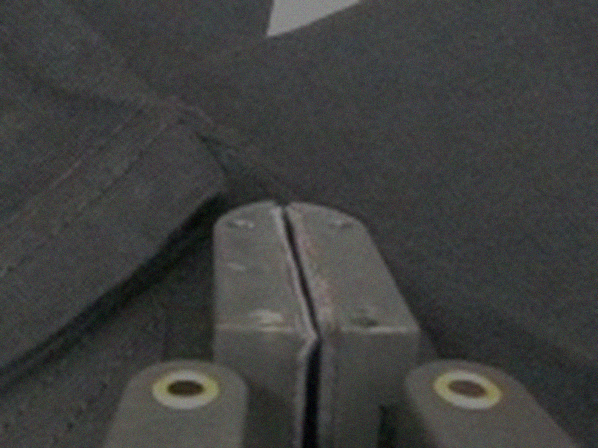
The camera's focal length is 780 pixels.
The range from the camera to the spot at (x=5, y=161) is 0.12 m.
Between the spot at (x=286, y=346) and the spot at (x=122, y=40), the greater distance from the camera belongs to the spot at (x=122, y=40).
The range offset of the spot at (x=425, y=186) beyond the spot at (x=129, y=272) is 0.03 m.
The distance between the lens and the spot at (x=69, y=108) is 0.13 m.
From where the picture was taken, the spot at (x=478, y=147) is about 0.13 m away.
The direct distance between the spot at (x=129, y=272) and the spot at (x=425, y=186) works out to 0.05 m.
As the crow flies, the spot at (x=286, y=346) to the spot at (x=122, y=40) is 0.08 m.
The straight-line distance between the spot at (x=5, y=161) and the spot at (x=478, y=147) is 0.08 m.
